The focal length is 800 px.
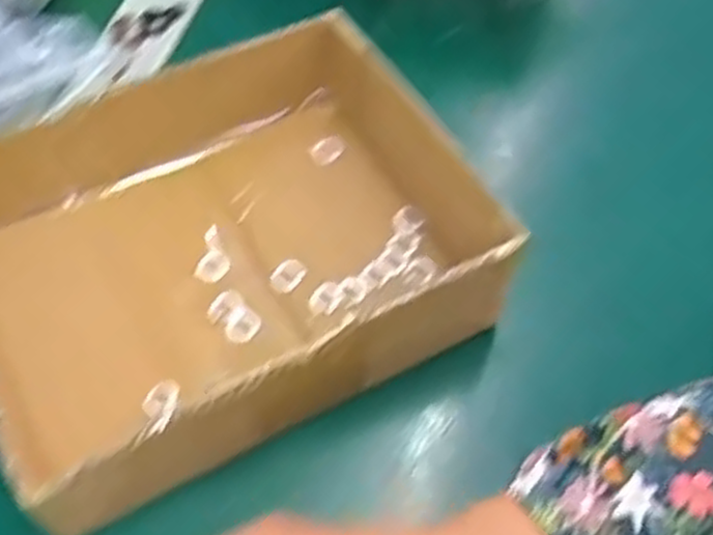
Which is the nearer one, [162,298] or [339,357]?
[339,357]

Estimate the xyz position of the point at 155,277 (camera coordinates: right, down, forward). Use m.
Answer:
(-0.090, 0.004, 0.362)

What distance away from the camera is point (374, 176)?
0.39 m

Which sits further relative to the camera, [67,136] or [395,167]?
[395,167]

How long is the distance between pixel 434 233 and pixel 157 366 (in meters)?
0.14

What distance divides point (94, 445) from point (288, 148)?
0.550 ft

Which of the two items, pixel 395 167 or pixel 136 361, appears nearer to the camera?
pixel 136 361

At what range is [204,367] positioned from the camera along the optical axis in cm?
33.9

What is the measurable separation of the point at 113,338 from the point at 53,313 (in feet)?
0.09

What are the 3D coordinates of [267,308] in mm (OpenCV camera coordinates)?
(-39, 18, 353)

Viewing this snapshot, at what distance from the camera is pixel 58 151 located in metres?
0.35

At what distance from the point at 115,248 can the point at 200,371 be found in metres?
0.07

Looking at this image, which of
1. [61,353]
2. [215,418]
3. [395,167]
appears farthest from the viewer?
[395,167]

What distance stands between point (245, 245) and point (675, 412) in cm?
19.7

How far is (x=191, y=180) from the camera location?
0.39 meters

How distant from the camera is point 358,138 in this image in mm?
400

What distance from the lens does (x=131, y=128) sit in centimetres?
36.5

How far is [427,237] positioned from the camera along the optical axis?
0.37 metres

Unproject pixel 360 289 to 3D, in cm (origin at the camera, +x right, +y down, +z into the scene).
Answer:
(0.2, 1.0, 35.9)

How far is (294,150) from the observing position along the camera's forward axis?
398 mm

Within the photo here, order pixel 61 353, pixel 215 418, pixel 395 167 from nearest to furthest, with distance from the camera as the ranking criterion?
1. pixel 215 418
2. pixel 61 353
3. pixel 395 167

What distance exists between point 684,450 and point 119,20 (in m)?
0.37

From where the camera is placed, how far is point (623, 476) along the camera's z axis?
0.25 metres
